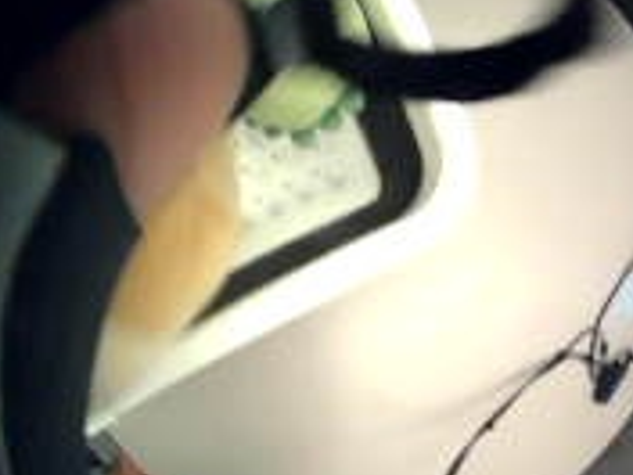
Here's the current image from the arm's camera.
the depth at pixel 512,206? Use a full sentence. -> The depth of pixel 512,206 is 24.8 cm.
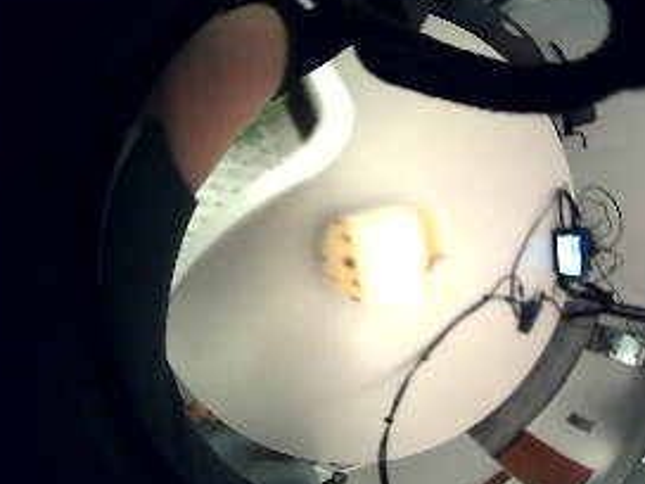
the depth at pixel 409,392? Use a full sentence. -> The depth of pixel 409,392 is 23.6 cm.
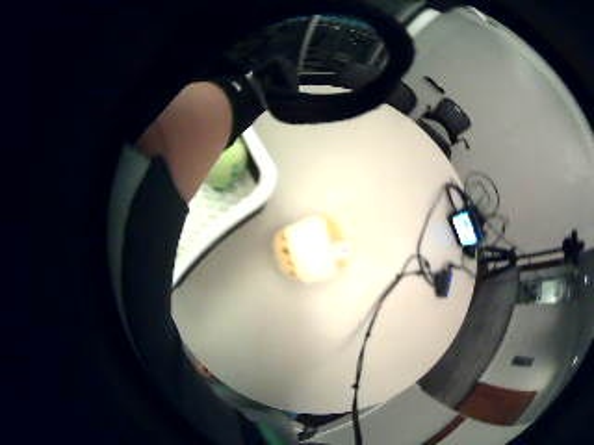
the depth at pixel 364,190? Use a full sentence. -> The depth of pixel 364,190 is 35.8 cm.
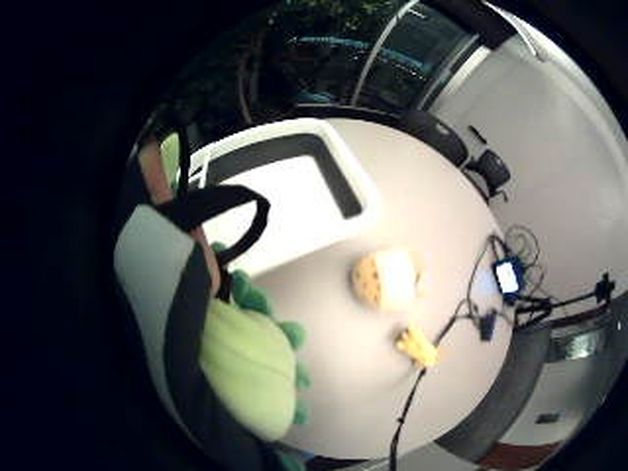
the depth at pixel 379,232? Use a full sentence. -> The depth of pixel 379,232 is 34.3 cm.
